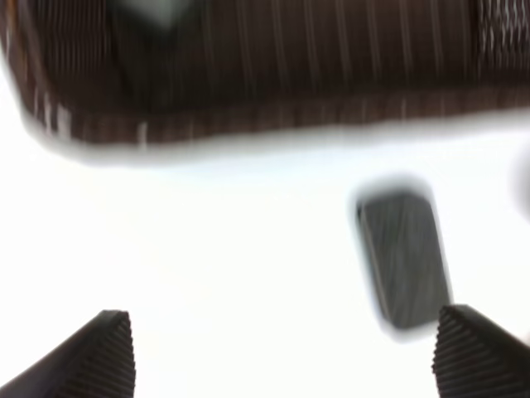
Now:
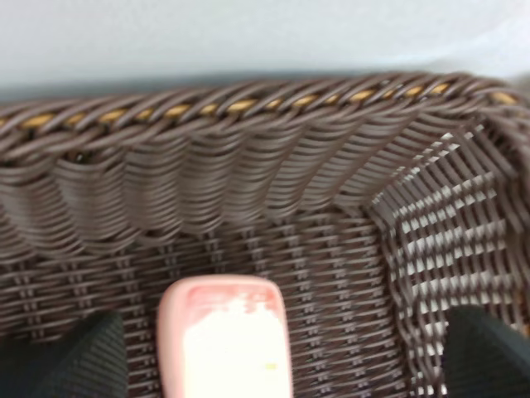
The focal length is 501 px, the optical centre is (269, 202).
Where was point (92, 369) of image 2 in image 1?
on the gripper
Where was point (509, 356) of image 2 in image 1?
on the gripper
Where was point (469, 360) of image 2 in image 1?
on the gripper
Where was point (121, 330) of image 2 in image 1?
on the gripper
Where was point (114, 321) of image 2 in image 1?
on the gripper
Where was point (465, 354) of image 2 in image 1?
on the gripper
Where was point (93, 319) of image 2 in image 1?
on the gripper
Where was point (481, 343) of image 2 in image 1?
on the gripper
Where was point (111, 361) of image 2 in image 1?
on the gripper
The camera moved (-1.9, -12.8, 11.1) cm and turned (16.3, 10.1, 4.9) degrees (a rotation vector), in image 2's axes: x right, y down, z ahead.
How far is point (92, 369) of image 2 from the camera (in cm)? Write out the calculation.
In image 1: it moves with the camera, so can't triangulate
Depth by eye ≈ 10.2 cm
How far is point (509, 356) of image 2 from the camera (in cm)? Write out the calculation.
In image 1: it moves with the camera, so can't triangulate
Depth by eye ≈ 9.3 cm
